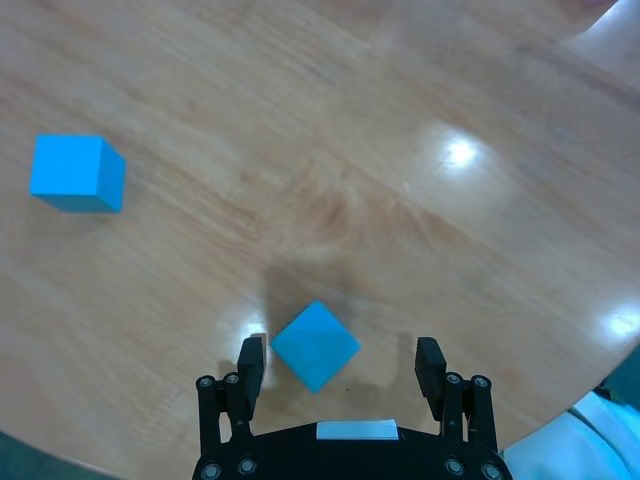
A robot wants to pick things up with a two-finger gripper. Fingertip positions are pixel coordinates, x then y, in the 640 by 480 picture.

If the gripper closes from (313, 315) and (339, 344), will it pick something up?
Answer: No

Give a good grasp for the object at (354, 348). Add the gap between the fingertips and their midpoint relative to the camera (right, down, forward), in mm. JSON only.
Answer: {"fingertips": [[273, 380], [349, 306]], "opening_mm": 53, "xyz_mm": [-2, 50, 200]}

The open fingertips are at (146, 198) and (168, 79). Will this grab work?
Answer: No

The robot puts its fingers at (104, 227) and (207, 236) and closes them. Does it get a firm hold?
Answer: No

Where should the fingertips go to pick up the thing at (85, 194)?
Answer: [[72, 249], [123, 121]]

